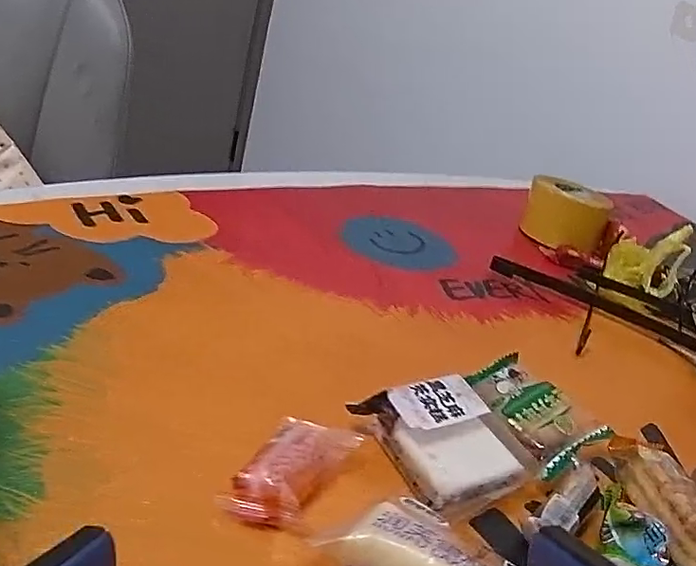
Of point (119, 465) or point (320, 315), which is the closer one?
point (119, 465)

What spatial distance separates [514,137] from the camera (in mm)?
1238

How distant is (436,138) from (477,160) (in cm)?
13.7

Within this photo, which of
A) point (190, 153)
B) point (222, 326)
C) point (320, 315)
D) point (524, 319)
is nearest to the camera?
point (222, 326)

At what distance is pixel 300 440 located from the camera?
30.4cm

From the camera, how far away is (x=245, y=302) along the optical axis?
1.426 ft

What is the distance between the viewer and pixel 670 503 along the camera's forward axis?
1.028ft

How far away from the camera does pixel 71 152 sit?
0.959 m

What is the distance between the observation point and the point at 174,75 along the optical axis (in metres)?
1.975

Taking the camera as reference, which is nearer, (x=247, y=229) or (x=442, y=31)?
(x=247, y=229)

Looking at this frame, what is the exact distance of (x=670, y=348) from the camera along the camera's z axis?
521 mm

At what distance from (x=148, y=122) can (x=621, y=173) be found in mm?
1429

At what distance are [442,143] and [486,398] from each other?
1107 mm

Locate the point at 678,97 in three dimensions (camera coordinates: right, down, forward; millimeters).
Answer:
(485, -285, 943)

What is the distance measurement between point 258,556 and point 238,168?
2055 mm

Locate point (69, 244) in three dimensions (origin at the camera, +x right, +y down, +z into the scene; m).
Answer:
(-0.186, -0.029, 0.450)

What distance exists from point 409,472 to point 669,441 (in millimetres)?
197

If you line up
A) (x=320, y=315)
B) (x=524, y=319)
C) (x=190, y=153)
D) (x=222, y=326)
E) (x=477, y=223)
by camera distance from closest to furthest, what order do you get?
(x=222, y=326) < (x=320, y=315) < (x=524, y=319) < (x=477, y=223) < (x=190, y=153)

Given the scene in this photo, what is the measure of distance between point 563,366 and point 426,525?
227 millimetres

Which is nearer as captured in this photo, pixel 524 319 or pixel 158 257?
pixel 158 257

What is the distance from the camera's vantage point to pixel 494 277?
0.551m

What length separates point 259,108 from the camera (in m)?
2.095

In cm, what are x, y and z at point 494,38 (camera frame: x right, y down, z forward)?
(27.4, -46.3, 125.7)
